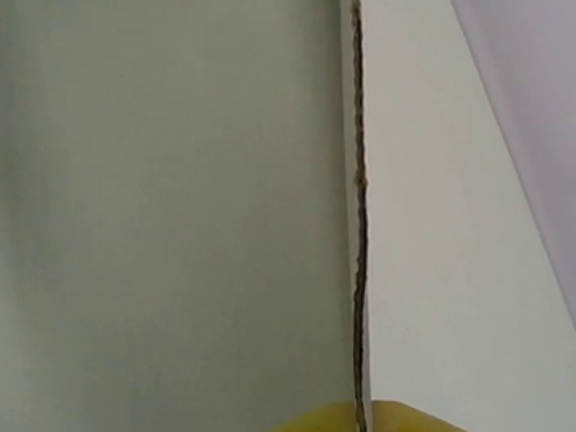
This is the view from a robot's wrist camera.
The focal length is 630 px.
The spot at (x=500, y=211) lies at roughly 18.7 inches from the camera.
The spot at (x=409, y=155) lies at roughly 15.9 inches from the camera.
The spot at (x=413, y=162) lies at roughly 15.9 inches from the camera.
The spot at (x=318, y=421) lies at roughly 3.4 inches from the camera.
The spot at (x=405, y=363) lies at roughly 14.1 inches from the camera.
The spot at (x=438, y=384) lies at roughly 14.8 inches from the camera.
